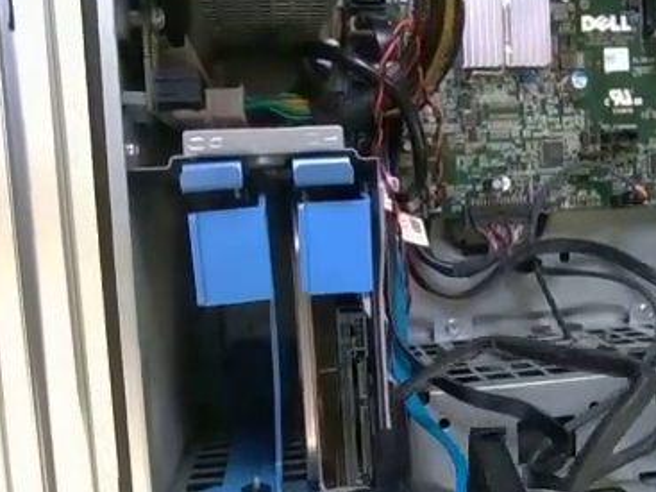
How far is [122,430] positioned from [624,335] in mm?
250

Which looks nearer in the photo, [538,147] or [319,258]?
[319,258]

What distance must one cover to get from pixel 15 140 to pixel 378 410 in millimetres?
231

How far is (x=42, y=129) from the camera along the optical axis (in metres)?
0.344

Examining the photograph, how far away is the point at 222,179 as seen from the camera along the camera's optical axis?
0.192m

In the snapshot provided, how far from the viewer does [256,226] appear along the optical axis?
19.8 cm

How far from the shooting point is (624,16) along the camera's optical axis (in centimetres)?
34.2

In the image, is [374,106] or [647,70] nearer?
[374,106]

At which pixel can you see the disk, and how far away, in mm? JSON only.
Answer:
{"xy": [342, 378], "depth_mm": 208}

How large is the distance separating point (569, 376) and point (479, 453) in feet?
0.506

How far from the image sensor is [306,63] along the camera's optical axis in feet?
0.944

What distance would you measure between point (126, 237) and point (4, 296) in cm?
18.8

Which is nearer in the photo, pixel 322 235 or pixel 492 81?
pixel 322 235

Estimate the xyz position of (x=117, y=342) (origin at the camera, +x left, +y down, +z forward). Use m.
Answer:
(0.054, 0.025, 0.187)

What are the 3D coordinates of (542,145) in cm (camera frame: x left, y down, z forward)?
(-10.6, -4.9, 34.2)

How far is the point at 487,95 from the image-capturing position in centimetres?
33.8

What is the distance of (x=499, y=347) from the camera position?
0.325 metres

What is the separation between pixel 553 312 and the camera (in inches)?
13.42

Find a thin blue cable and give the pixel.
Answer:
(458, 471)
